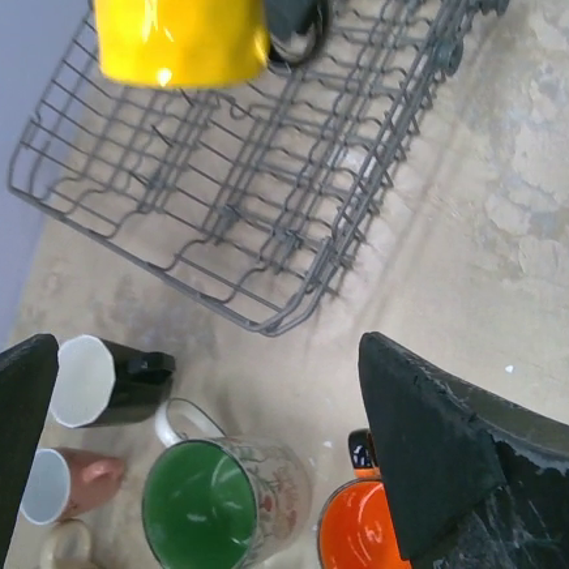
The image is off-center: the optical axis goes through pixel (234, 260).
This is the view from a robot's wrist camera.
Q: What are the camera-frame x, y, z coordinates of the orange mug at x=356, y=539, in centimetres? The axes are x right, y up, z backward.
A: (8.8, -20.2, -36.4)
